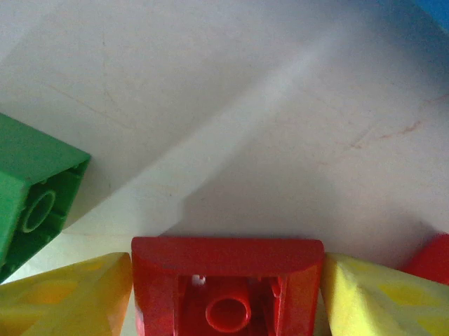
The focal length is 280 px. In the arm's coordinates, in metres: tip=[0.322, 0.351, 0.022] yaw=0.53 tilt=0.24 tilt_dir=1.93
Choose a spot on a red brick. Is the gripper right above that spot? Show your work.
Red brick: pixel (228, 259)
Going straight down, the gripper lands at: (227, 266)
Error right in the picture: about 0.000 m
Error up in the picture: about 0.007 m
Picture right, in the arm's axes = (cos(yaw), sin(yaw)) = (cos(0.53), sin(0.53)) = (0.863, 0.506)
Picture up, in the arm's axes = (-sin(yaw), cos(yaw)) = (-0.506, 0.863)
Move = error right * picture right + error up * picture up = 0.000 * (0.863, 0.506) + 0.007 * (-0.506, 0.863) = (-0.004, 0.006) m
New position = tip + move = (0.322, 0.351) + (-0.004, 0.006) = (0.318, 0.357) m
Length of the move = sqrt((-0.004)^2 + 0.006^2) = 0.007 m
Lined up (within 0.02 m)? 0.007 < 0.02, so yes
